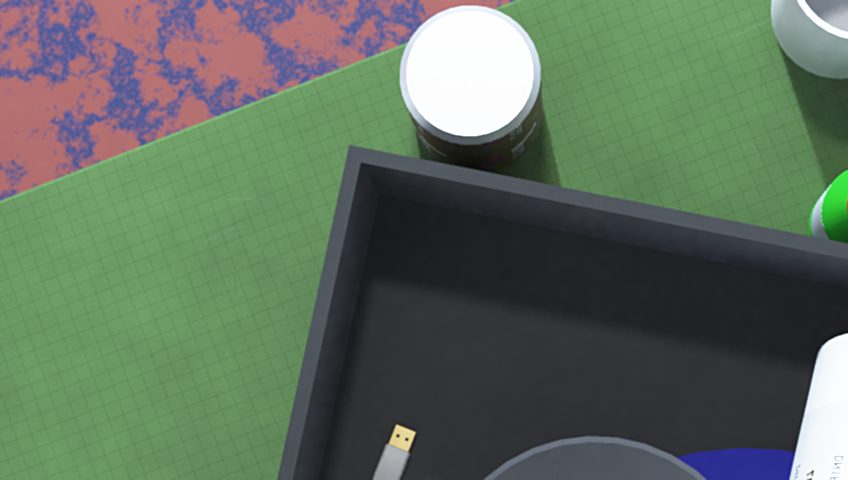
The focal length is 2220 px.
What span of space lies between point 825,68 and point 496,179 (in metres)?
0.219

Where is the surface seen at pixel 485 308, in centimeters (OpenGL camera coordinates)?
(3.5, -3.9, -124.8)

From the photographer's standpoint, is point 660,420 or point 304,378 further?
point 660,420

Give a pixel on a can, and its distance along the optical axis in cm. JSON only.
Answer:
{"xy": [473, 88], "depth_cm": 115.5}

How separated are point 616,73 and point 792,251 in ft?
0.591

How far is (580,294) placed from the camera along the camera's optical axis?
1.245 metres

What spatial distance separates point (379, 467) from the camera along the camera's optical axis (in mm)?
1233

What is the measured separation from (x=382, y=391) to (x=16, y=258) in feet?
0.738

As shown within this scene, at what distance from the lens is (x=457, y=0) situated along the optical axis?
2171 millimetres

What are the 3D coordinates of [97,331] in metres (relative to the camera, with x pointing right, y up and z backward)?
(-0.186, -0.052, -1.264)

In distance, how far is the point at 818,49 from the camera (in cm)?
119.9

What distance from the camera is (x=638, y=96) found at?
4.136 ft

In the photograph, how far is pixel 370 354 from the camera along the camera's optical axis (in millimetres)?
1249

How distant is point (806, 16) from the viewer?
115.9 cm

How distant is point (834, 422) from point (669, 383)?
14.8cm

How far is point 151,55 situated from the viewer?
7.163 ft
